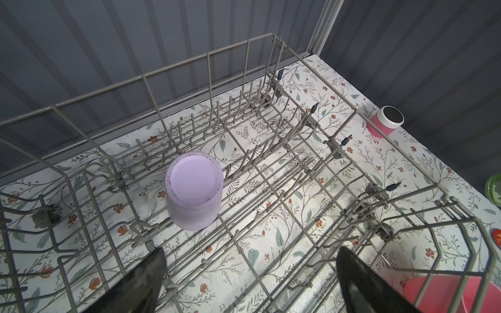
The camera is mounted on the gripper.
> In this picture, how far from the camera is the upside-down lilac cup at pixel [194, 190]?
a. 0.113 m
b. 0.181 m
b
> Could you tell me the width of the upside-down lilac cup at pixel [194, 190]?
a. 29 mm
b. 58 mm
b
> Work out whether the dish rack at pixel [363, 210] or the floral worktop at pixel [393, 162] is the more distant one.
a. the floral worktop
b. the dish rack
a
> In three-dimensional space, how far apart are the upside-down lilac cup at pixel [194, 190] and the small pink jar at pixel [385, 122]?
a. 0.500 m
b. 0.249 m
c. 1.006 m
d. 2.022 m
a
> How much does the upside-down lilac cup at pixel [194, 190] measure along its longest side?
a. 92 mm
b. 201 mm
a
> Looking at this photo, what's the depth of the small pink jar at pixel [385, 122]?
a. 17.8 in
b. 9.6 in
a
